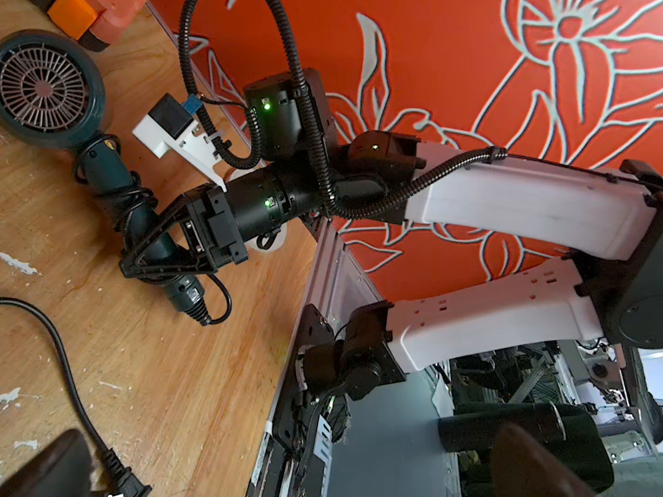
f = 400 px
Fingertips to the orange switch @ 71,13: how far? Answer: roughly 0.447 metres
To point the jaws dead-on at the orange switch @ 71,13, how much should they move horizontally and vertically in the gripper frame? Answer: left: 0.217 metres, up: 0.086 metres
